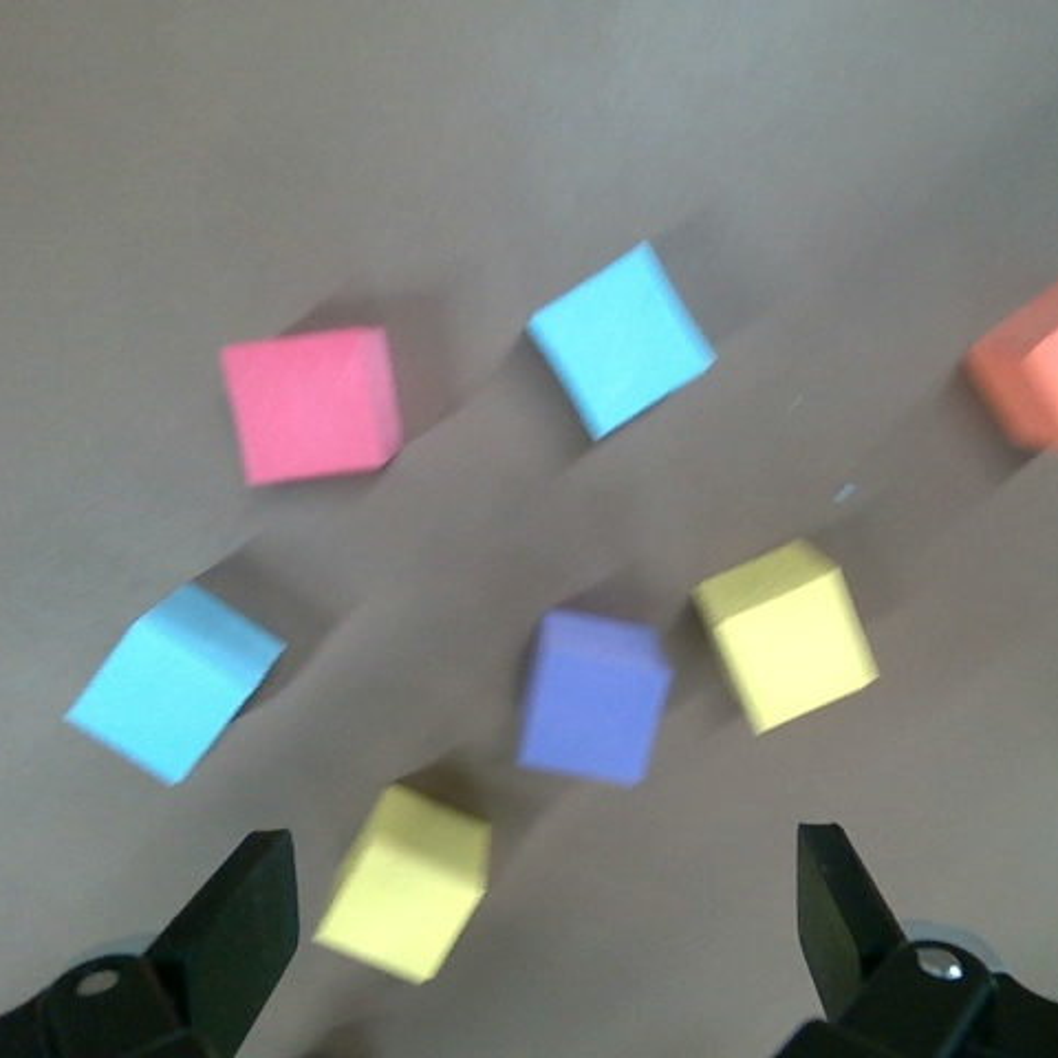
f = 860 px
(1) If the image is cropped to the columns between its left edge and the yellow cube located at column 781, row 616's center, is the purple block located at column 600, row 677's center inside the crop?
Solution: Yes.
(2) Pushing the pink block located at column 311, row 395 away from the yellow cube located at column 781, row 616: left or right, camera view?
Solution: Left.
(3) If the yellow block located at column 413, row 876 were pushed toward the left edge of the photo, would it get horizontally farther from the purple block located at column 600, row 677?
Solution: Yes.
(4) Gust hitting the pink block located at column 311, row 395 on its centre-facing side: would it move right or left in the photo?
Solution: Left.
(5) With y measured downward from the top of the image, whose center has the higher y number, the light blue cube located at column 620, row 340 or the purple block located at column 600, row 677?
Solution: The purple block.
